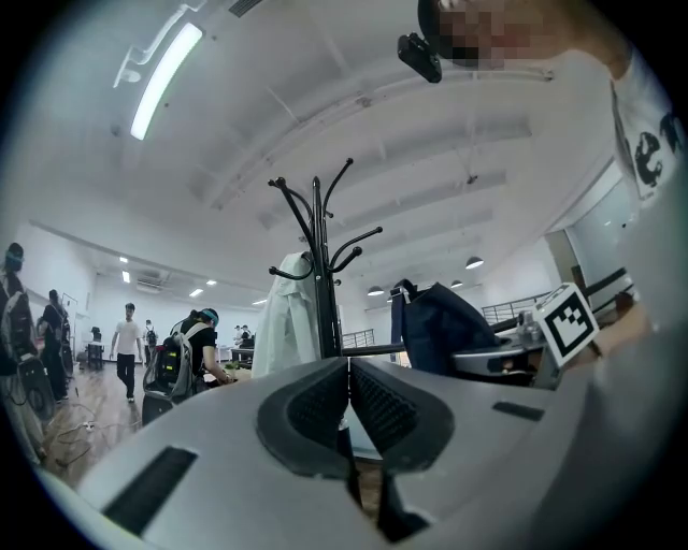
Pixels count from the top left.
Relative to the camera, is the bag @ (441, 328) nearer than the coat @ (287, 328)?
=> Yes.
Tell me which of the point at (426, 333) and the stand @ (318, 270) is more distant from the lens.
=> That's the stand @ (318, 270).
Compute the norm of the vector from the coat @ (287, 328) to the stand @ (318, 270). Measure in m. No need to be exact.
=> ~0.20 m
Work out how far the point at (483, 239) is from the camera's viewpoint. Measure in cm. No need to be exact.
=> That's 420 cm.
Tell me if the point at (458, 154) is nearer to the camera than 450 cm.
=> Yes.
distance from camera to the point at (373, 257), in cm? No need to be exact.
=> Approximately 499 cm.
